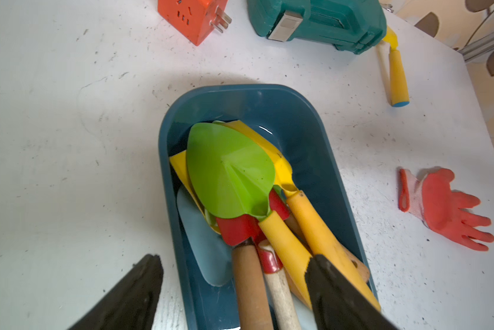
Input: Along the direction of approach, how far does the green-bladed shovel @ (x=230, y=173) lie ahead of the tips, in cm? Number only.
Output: 7.6
